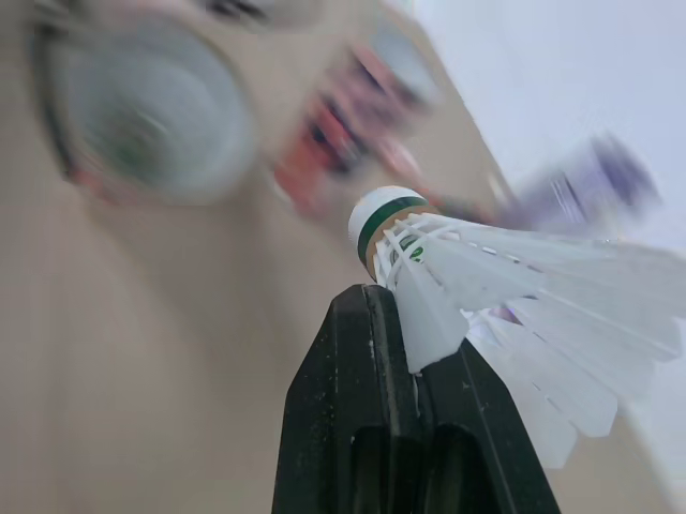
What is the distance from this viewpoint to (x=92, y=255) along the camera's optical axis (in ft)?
0.805

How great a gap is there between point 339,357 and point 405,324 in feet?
0.045

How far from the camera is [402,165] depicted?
1.558 feet

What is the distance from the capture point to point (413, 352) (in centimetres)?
6.7

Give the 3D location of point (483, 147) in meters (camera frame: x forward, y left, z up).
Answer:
(0.675, -0.226, 0.179)

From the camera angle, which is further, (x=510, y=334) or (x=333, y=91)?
(x=333, y=91)

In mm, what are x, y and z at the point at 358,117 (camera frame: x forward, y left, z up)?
(315, -11, 106)

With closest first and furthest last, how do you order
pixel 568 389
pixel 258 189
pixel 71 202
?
pixel 568 389 < pixel 71 202 < pixel 258 189

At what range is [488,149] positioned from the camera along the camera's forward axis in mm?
670

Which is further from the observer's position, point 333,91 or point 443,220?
point 333,91

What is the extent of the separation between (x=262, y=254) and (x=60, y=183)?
5.29 inches

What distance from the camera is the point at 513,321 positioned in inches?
4.09

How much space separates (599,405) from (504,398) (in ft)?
0.183

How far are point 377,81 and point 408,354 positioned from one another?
25.4cm

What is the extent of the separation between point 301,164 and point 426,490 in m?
0.313

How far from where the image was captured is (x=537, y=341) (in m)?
0.104

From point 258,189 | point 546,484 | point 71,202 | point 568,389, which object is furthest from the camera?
point 258,189

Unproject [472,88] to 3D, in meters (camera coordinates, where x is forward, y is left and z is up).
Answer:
(0.685, -0.210, 0.278)

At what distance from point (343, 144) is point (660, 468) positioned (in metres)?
0.535

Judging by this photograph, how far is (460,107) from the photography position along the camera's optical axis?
0.703 m

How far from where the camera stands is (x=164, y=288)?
25.9 cm

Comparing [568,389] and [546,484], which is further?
[568,389]

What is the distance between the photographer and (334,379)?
62mm
